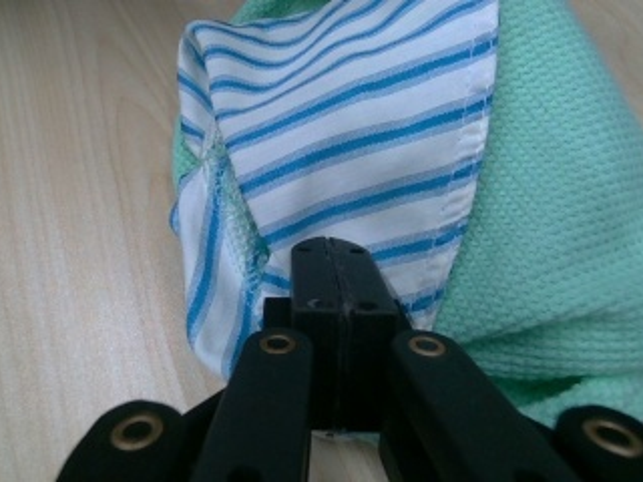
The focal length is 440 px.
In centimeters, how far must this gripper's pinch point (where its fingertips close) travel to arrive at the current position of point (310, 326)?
4.1

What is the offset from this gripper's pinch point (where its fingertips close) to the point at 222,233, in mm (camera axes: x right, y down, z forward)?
(-26, -8, 5)

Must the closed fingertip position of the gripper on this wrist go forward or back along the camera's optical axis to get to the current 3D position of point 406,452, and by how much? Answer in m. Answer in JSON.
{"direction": "back", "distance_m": 0.048}

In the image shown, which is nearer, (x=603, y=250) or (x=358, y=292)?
(x=358, y=292)

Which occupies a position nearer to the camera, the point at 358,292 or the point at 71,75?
the point at 358,292

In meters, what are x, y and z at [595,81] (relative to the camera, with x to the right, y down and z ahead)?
(0.068, -0.040, 0.114)

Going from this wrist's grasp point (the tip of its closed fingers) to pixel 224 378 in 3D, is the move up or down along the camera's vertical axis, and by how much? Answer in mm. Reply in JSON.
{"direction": "down", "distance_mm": 25}

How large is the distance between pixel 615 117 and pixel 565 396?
0.224 ft

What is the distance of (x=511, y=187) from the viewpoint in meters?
0.11

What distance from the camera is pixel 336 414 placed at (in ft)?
0.25

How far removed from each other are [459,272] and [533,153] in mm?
34

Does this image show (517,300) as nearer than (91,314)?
Yes

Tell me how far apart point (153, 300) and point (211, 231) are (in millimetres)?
28

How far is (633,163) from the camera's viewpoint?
0.11 meters

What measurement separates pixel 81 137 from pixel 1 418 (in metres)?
0.10

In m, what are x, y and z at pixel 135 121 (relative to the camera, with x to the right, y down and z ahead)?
(-0.071, -0.045, 0.160)

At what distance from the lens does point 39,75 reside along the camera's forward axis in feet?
0.57

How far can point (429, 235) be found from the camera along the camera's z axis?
0.347 ft

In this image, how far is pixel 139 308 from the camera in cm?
12.4

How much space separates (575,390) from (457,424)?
0.171ft

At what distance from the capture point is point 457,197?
0.348 ft

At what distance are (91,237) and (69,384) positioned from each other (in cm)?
4.6

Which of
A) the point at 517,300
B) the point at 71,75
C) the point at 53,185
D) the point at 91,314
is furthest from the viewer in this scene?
the point at 71,75

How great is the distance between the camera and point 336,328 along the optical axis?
72 millimetres

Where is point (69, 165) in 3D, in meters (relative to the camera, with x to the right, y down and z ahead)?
(-0.091, -0.027, 0.150)

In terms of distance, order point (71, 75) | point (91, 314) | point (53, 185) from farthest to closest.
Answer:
point (71, 75), point (53, 185), point (91, 314)

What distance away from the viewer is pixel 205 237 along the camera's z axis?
0.12 meters
